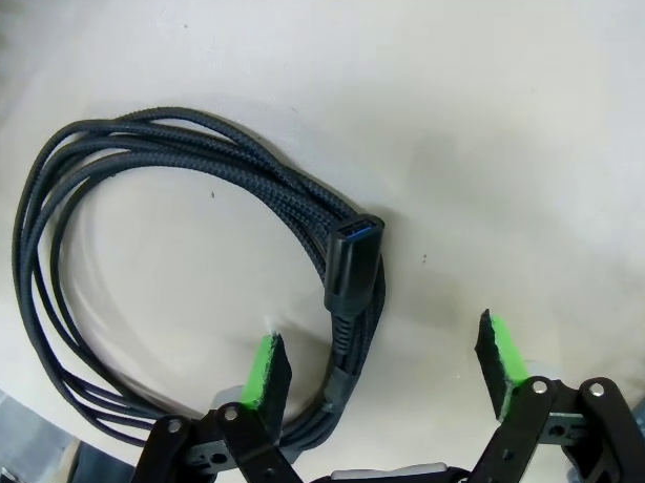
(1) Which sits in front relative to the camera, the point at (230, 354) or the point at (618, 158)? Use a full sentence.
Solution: Depth-wise, of the point at (230, 354) and the point at (618, 158), the nearer is the point at (618, 158).
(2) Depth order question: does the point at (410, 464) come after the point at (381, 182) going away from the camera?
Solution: Yes
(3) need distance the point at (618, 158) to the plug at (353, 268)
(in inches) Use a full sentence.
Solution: From the point at (618, 158) to the plug at (353, 268) it is 4.7 inches.
